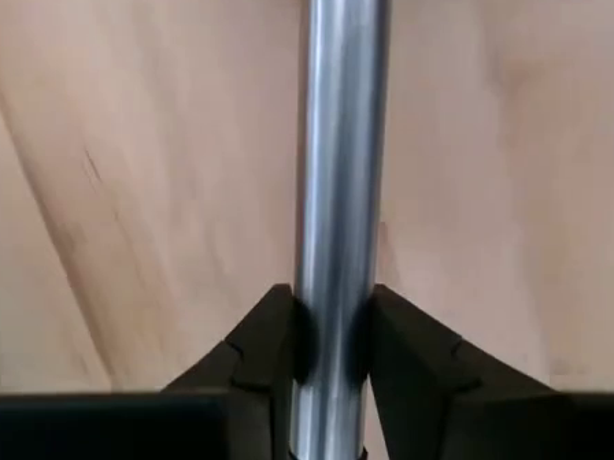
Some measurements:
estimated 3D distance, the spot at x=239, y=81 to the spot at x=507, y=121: 10.0 centimetres
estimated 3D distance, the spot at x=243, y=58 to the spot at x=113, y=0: 5.5 centimetres
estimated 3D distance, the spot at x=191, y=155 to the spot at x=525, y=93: 12.6 centimetres
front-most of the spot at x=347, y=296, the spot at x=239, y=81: the spot at x=347, y=296
